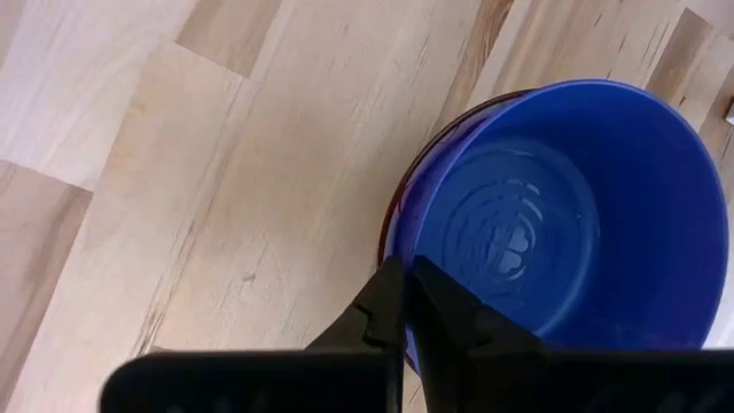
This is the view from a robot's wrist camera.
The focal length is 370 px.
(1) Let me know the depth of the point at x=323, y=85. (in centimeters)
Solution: 16.3
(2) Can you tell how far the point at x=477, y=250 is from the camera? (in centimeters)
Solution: 15.2
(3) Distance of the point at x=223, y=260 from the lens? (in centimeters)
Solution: 16.5
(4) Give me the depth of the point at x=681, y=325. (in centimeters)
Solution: 13.3
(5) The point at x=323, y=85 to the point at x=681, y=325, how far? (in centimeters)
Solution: 16.7
